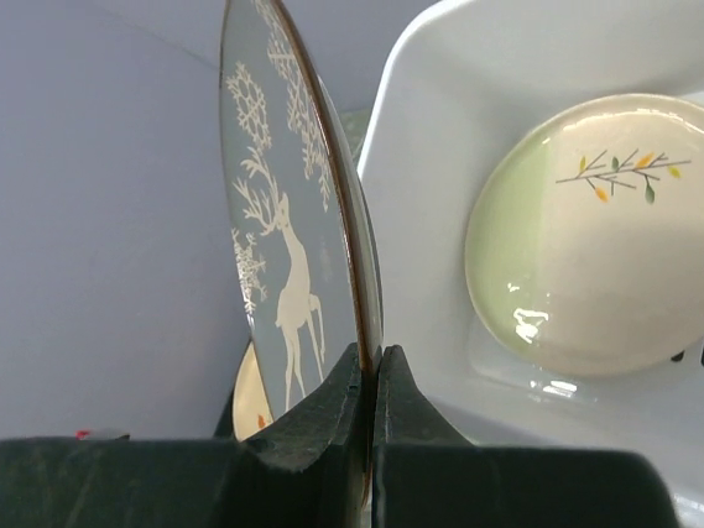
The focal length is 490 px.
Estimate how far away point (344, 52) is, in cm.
56.9
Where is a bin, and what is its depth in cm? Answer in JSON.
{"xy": [432, 111], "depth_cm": 38.8}
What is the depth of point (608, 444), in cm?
26.6
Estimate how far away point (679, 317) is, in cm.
29.9
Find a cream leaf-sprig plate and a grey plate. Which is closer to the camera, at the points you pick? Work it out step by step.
Cream leaf-sprig plate: pixel (618, 229), depth ~ 34.1 cm
Grey plate: pixel (283, 235), depth ~ 22.7 cm
Compare the depths: 22.7 < 34.1
Answer: grey plate
